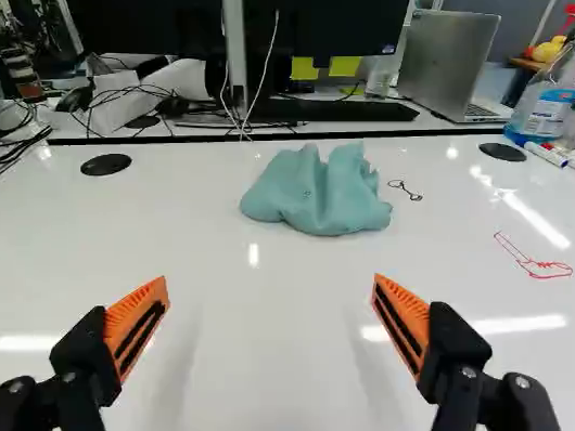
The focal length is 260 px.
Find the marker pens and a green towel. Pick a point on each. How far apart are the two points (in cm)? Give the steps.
Marker pens: at (545, 155), depth ≈ 53.0 cm
Green towel: at (318, 195), depth ≈ 37.9 cm
Gap across the image ≈ 52.1 cm
Depth gap = 53.0 - 37.9 = 15.1 cm
Total distance = sqrt(gap across the image^2 + depth gap^2) = sqrt(52.1^2 + 15.1^2) = 54.2 cm
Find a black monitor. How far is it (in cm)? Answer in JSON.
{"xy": [336, 4], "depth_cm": 54.1}
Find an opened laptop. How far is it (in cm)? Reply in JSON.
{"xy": [448, 63], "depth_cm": 64.6}
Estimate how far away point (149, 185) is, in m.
0.43
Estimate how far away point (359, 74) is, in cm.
84.6
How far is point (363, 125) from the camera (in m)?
0.66
